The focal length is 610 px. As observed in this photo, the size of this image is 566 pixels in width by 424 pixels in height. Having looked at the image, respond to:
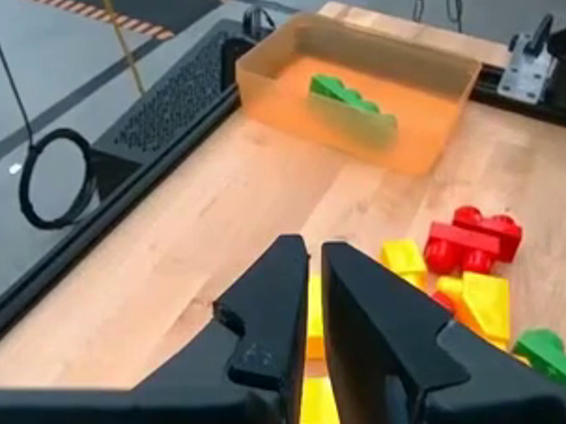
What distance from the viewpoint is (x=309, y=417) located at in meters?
0.436

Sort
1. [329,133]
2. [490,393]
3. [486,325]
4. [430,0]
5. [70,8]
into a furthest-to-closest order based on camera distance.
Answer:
[430,0] > [70,8] > [329,133] > [486,325] > [490,393]

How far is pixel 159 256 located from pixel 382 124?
271 millimetres

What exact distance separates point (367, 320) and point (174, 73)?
1309 mm

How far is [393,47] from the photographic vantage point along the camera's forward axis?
2.580ft

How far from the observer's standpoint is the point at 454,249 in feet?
1.866

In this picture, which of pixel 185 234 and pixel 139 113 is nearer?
pixel 185 234

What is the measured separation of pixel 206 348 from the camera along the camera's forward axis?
0.222ft

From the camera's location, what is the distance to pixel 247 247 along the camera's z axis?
58.6cm

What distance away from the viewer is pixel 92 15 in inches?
106.93

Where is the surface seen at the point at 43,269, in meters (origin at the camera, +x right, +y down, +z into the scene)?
(-0.211, 0.051, 0.528)

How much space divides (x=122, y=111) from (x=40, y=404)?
2.250m

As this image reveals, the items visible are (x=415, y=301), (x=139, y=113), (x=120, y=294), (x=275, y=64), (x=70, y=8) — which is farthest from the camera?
(x=70, y=8)

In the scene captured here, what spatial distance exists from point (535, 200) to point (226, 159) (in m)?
0.337

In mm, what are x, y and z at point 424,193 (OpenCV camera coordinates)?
(152, -21, 660)

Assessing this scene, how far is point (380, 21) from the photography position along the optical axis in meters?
0.939

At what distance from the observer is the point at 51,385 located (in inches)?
18.44

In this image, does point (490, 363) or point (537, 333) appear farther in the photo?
point (537, 333)

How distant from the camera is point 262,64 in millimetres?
751

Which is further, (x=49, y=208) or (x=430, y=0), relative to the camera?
(x=430, y=0)

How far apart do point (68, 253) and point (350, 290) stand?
0.505 m

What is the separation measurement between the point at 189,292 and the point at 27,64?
217.6cm

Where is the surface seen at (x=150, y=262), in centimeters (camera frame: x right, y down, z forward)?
(-12.4, 4.7, 56.3)
